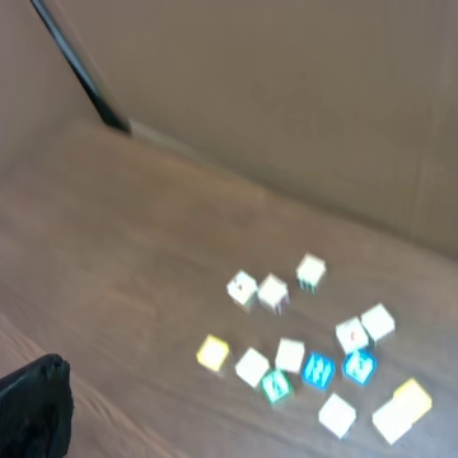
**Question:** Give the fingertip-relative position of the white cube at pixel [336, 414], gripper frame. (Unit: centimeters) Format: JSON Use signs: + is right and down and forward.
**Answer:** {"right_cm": 5.1, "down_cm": 28.9, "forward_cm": 24.2}

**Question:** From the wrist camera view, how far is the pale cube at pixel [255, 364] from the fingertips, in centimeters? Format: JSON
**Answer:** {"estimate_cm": 40.7}

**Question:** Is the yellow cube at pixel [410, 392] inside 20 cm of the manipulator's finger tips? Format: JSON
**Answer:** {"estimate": false}

